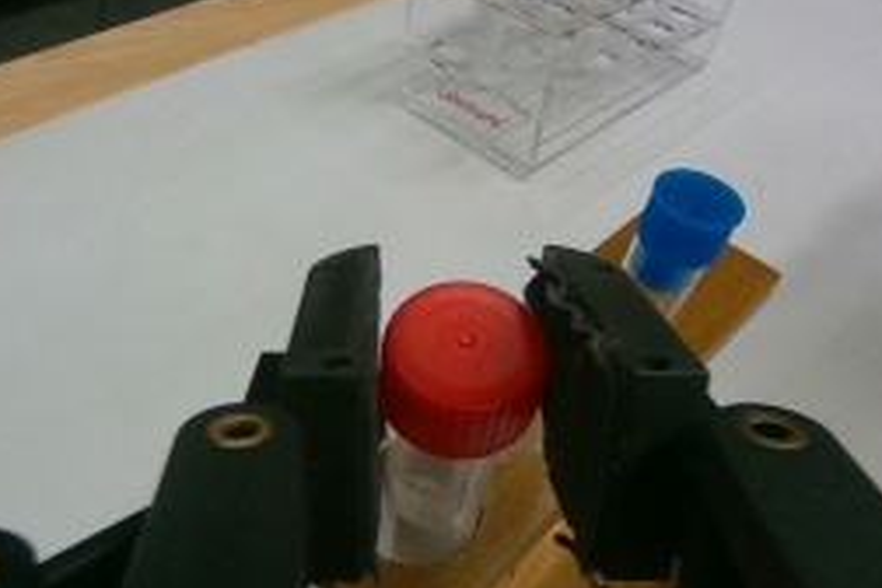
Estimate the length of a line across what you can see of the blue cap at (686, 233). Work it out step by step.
True span ≈ 1.6 cm
Opposite edges: (646, 206), (719, 255)
Span in the image = √((719 − 646)² + (255 − 206)²) = 88 px
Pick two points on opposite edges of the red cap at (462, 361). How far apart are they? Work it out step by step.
True span ≈ 2.1 cm
Opposite edges: (462, 285), (462, 456)
Span in the image = 456 − 285 = 171 px
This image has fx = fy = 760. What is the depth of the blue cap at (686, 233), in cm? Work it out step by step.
Depth = focal length × true span / span in the image = 760 × 1.6 / 88 = 13.8 cm
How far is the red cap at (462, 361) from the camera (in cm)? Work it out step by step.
Depth = focal length × true span / span in the image = 760 × 2.1 / 171 = 9.3 cm
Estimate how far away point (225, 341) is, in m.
0.26
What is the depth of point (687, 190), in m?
0.14
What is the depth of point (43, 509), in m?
0.22
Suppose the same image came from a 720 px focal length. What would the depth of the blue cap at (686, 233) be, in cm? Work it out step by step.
Depth = focal length × true span / span in the image = 720 × 1.6 / 88 = 13.1 cm
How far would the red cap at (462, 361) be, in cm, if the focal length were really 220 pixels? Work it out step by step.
Depth = focal length × true span / span in the image = 220 × 2.1 / 171 = 2.7 cm
